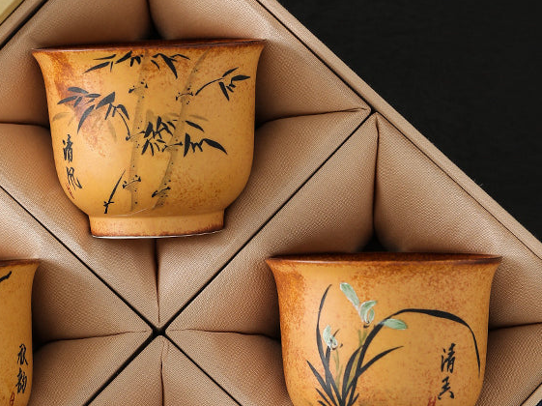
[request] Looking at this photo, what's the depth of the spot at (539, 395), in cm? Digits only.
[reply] 45
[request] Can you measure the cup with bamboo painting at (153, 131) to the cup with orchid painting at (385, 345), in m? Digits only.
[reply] 0.10
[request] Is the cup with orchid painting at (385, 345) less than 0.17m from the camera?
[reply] no
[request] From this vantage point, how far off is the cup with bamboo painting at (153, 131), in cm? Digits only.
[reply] 42
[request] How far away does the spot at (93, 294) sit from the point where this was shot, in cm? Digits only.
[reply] 45
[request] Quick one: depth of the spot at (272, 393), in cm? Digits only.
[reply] 46
